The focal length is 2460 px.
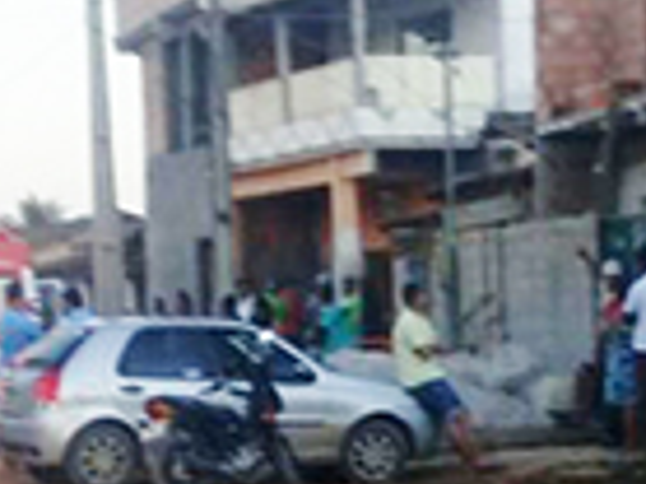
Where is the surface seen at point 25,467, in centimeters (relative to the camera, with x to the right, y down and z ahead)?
(-249, 188, 2070)

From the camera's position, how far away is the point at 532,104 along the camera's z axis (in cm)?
3496

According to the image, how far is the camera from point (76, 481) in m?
19.9

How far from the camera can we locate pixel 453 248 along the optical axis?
29.2 m

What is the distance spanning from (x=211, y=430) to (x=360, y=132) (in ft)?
55.6

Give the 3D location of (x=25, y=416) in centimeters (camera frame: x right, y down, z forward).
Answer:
(-243, 142, 2019)

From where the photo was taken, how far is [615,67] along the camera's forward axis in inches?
1221

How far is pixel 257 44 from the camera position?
41.8 metres

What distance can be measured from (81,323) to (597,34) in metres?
12.2

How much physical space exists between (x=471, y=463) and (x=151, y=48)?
25.4 meters

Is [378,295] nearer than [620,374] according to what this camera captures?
No

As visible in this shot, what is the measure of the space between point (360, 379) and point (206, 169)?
2110 centimetres

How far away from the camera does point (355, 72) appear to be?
1400 inches

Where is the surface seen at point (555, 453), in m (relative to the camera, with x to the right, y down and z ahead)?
(2.08, 1.89, 22.04)

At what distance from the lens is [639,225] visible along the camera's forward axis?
2380cm

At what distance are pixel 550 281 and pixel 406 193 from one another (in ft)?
36.0

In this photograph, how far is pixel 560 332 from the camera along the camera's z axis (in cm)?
2593

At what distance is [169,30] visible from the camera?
42.5 m

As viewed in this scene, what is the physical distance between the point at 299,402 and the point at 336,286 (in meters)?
15.0
